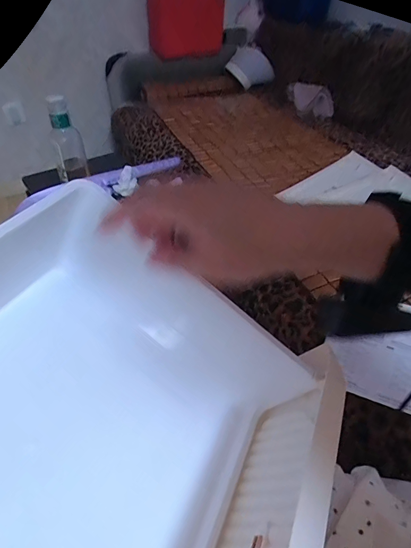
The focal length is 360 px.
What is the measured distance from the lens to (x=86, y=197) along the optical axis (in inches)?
11.63

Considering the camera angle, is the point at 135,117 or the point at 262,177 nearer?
the point at 262,177

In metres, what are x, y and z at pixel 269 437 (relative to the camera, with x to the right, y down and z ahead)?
(0.062, 0.158, 0.348)

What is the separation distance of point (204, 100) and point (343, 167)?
0.800 meters

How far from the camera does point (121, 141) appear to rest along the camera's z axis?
1.477 meters

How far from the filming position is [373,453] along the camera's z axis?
525 mm

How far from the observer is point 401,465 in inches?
19.65

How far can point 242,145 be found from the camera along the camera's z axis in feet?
3.897

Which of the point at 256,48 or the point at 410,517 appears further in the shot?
the point at 256,48

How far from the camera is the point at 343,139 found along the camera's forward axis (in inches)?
48.14

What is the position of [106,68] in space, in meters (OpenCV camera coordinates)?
(-0.446, -0.924, 1.618)

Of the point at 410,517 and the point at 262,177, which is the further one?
the point at 262,177

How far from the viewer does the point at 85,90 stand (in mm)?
1632

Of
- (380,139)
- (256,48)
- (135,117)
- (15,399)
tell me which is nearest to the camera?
(15,399)

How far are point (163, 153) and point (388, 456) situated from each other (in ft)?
3.361

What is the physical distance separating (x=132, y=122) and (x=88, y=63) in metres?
0.438

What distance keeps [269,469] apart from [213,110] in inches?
57.45

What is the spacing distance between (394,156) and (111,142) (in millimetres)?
1238

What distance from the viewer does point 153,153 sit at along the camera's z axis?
121.1cm

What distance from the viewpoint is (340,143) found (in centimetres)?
120.2

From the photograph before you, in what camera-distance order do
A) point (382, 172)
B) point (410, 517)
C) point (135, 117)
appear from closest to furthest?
point (410, 517)
point (382, 172)
point (135, 117)

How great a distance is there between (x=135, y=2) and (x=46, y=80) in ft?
1.648

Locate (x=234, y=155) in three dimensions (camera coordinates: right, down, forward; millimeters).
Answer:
(87, -356, 1083)
